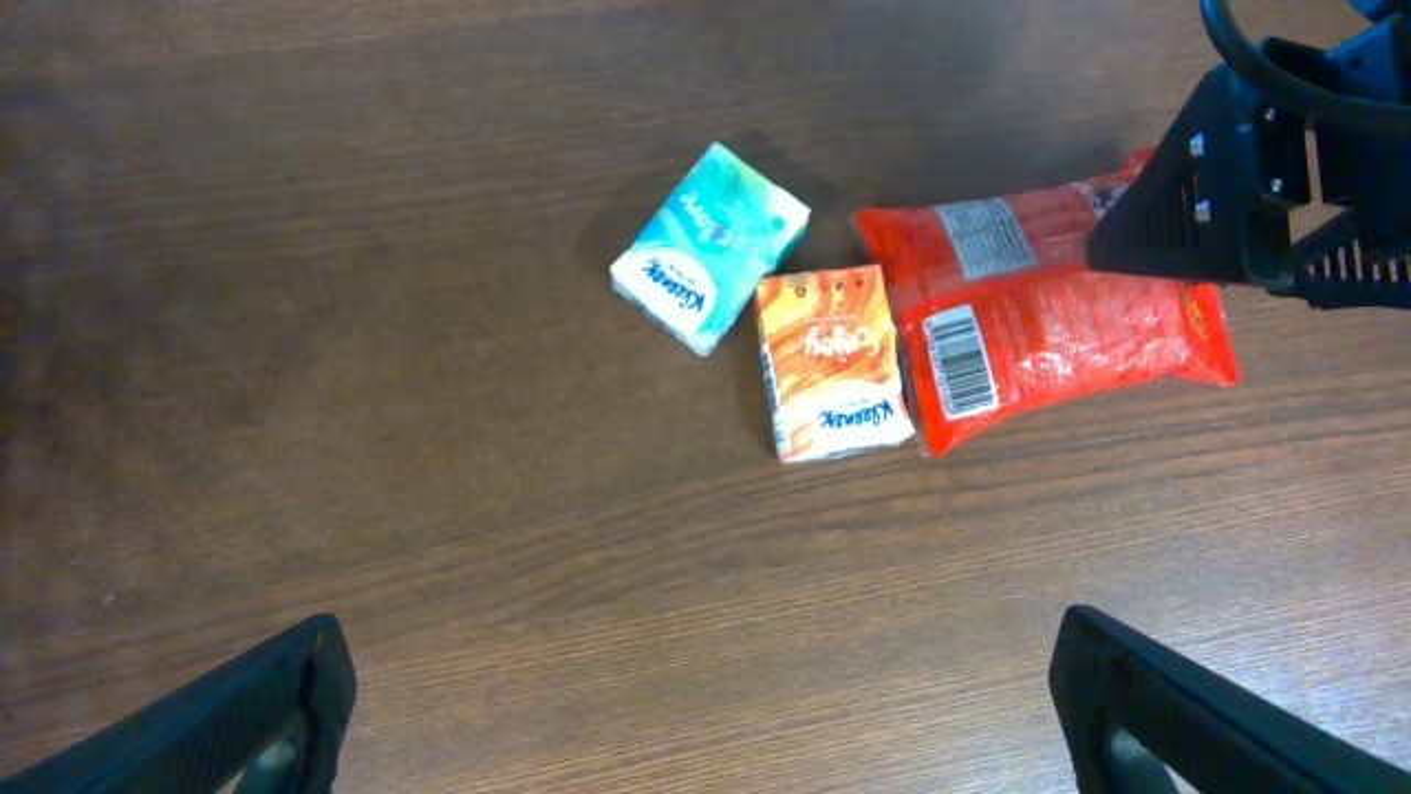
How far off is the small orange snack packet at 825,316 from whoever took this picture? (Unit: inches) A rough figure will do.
Roughly 12 inches
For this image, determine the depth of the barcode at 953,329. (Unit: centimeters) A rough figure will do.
Roughly 29 centimeters
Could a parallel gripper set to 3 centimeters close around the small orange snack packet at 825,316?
No
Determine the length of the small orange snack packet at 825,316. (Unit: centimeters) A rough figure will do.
Roughly 8 centimeters
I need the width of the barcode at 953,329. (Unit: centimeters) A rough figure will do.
Roughly 2 centimeters
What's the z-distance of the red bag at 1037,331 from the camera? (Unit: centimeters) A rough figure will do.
Roughly 29 centimeters
